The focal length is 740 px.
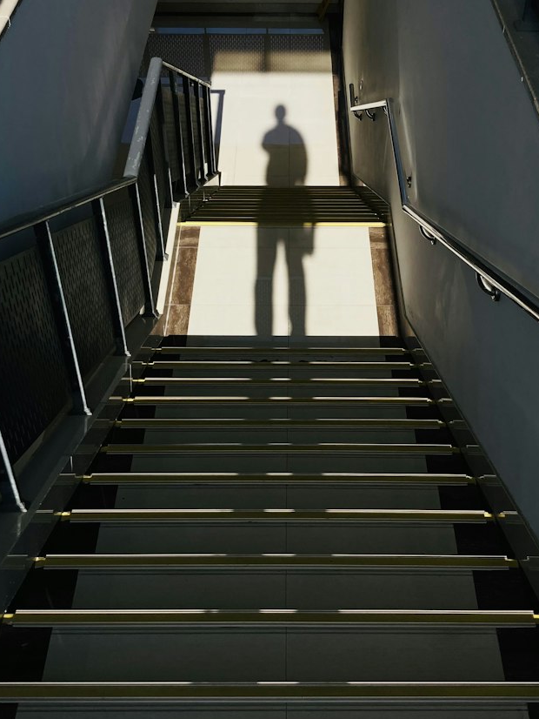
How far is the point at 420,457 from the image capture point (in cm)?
316

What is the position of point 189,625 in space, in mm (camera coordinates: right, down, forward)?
(-220, 730, 2028)

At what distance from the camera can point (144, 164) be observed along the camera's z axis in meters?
4.92

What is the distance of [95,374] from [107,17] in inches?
110

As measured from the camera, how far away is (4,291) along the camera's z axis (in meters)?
2.36

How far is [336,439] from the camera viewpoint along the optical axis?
11.0ft

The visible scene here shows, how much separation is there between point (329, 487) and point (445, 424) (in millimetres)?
882

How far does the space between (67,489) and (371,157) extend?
21.0 ft

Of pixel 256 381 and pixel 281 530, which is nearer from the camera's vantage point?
pixel 281 530

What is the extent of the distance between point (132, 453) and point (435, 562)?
1.31 meters

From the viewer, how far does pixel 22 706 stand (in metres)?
1.79

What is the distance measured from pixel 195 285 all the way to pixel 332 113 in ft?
22.5

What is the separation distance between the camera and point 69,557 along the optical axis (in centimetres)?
223

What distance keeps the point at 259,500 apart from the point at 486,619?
94cm

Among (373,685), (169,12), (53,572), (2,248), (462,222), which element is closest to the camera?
(373,685)

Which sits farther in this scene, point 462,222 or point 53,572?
point 462,222

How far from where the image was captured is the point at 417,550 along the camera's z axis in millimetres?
2497

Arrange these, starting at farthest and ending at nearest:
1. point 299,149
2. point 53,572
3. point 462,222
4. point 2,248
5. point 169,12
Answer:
point 169,12, point 299,149, point 462,222, point 2,248, point 53,572

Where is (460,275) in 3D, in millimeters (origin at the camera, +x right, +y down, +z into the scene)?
(922, -405, 3529)

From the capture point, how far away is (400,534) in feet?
8.38

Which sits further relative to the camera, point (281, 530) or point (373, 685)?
point (281, 530)

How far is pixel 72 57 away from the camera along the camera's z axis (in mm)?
4064

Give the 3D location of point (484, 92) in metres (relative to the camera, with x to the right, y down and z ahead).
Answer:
(0.92, -1.14, 3.12)
